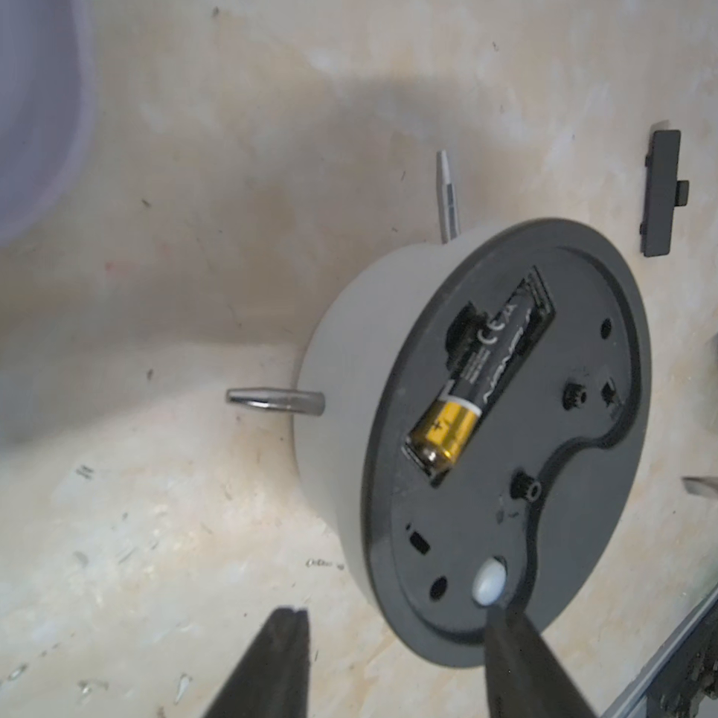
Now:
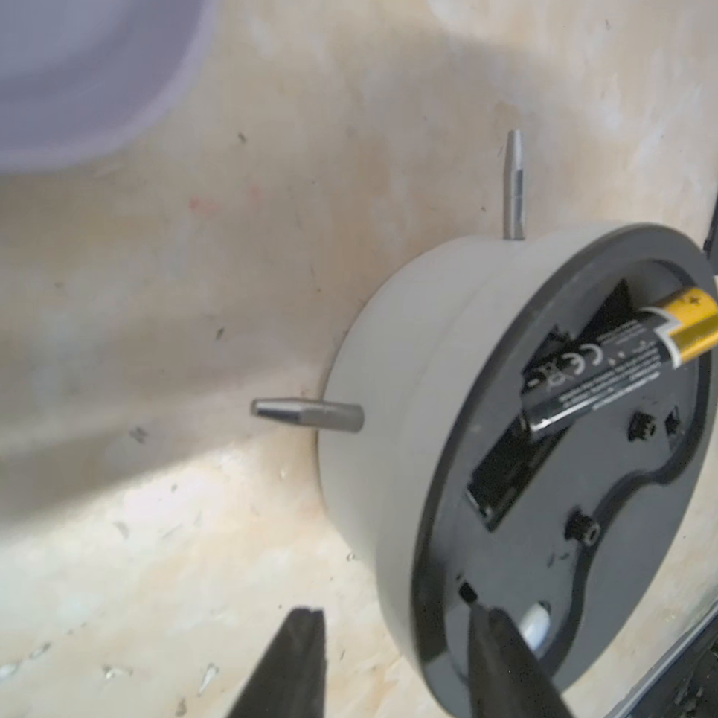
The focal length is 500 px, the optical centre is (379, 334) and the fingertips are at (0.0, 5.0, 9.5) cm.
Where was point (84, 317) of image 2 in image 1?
[21, 375]
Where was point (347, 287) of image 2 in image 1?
[266, 317]
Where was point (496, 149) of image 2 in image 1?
[403, 174]
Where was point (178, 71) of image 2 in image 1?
[65, 161]
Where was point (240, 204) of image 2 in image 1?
[152, 260]
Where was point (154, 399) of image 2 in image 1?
[95, 438]
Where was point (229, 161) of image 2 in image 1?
[136, 225]
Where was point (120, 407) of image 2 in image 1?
[64, 448]
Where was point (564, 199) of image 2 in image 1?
[477, 208]
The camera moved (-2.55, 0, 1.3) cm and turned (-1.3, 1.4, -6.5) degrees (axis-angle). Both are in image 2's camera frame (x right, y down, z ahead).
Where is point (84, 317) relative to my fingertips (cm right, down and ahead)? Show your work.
Match in image 1: (21, 375)
Lens distortion: small
Without the rotation = (21, 375) rotated by (1.3, -1.4, 6.5) degrees = (1, 322)
Shift in x = 1 - 84 = -83 px
Pixels from centre = 1 - 379 = -378 px
Depth = (focal length * move right - pixels from centre * move ahead) / shift = (500 * (-2.55) - (-378) * 1.3) / (-83) = (-1275 - (-491.4)) / (-83) = -783.6 / (-83) = 9.4 cm
Right of the camera = (x - centre x) * depth / focal length = (84 - 379) * 9.4 / 500 = -5.5 cm
Down from the camera = (y - centre y) * depth / focal length = (317 - 334) * 9.4 / 500 = -0.3 cm
From the fingertips = (right, down, depth) - fingertips = (-5.5, -0.3, 9.4) - (0.0, 5.0, 9.5) = (-5.5, -5.3, -0.1) cm
If I closed now, would that point be between the fingertips? no
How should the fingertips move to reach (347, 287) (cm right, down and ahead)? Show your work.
Match in image 1: (266, 317)
Lens distortion: small
Without the rotation = (266, 317) rotated by (1.3, -1.4, 6.5) degrees = (256, 292)
Shift in x = 256 - 347 = -91 px
Pixels from centre = 256 - 379 = -123 px
Depth = (focal length * move right - pixels from centre * move ahead) / shift = (500 * (-2.55) - (-123) * 1.3) / (-91) = (-1275 - (-159.9)) / (-91) = -1115.1 / (-91) = 12.3 cm
Right of the camera = (x - centre x) * depth / focal length = (347 - 379) * 12.3 / 500 = -0.8 cm
Down from the camera = (y - centre y) * depth / focal length = (287 - 334) * 12.3 / 500 = -1.2 cm
From the fingertips = (right, down, depth) - fingertips = (-0.8, -1.2, 12.3) - (0.0, 5.0, 9.5) = (-0.8, -6.2, 2.8) cm
If I closed now, would that point be between the fingertips? no
